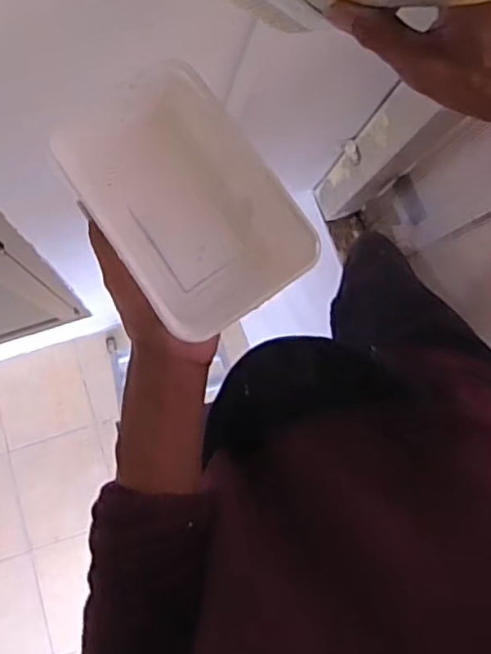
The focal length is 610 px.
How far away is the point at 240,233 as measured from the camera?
42.7 centimetres

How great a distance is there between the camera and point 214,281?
16.59 inches

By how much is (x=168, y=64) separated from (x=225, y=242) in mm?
130

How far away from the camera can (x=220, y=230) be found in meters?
0.43

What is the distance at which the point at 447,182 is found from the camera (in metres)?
1.05

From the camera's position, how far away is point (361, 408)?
0.55m

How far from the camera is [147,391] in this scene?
0.42m

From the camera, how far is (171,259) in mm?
420

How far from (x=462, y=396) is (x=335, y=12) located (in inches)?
13.64

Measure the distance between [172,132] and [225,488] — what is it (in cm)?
27.3

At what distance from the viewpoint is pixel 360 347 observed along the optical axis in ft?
1.92

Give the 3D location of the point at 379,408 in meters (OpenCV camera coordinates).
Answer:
(0.102, 0.059, 0.547)

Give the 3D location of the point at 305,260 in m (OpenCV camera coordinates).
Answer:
(0.036, -0.045, 0.403)

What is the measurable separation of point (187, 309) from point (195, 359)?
0.118 feet

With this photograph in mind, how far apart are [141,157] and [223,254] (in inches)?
3.56

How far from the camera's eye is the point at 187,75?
0.39 meters

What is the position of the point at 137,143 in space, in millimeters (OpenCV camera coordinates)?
(-77, -130, 415)
